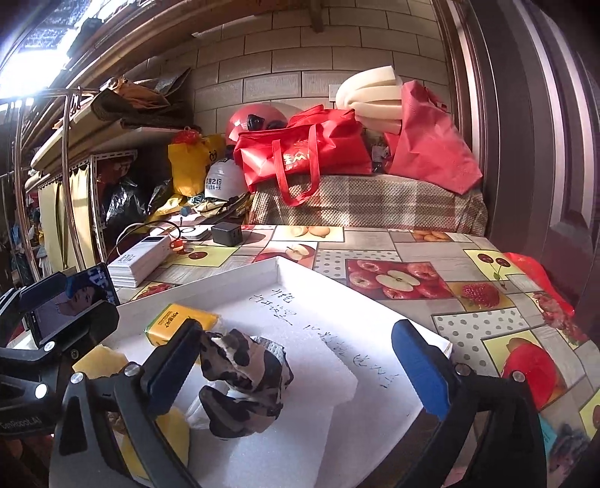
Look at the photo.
**Point to the tray, then give the depth in m.**
x=338, y=312, 0.243 m

**How far off is the point at x=341, y=338 from whoever took this picture?**
It's 0.225 m away.

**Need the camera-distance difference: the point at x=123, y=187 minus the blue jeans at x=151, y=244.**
I'd need a view that shows the blue jeans, and this one doesn't.

